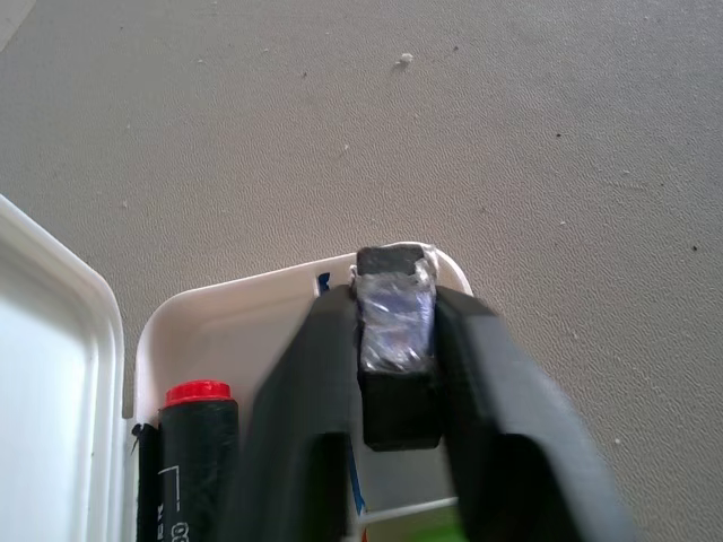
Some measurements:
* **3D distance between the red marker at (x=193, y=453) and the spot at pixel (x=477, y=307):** 75 mm
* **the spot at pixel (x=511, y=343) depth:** 71 mm
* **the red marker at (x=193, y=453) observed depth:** 104 mm
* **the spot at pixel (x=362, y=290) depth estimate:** 93 mm
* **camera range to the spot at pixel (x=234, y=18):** 185 mm
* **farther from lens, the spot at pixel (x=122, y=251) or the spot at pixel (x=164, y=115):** The spot at pixel (x=164, y=115)
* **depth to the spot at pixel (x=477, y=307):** 83 mm
